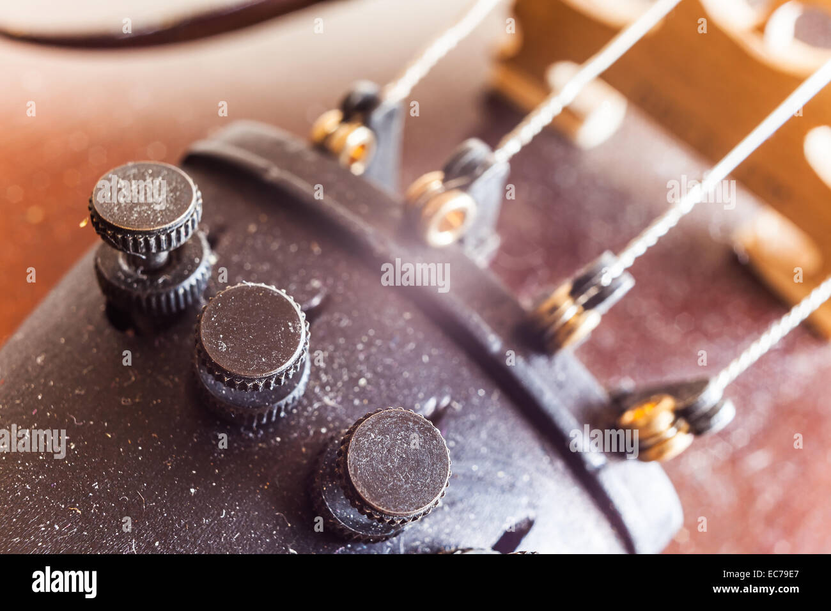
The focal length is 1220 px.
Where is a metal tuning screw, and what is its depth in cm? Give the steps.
Pixel: (149, 238)
Endpoints: (135, 163), (162, 314)
Apparent span = sqrt((162 - 135)^2 + (314 - 163)^2) = 153 px
True span ≈ 1.1 cm
Depth = focal length * true span / apparent span = 1220 * 1.1 / 153 = 8.8 cm
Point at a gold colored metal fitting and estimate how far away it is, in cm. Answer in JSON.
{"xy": [440, 209], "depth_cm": 10.2}
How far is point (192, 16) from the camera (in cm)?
13.5
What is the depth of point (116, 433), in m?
0.089
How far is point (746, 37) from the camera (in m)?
0.124
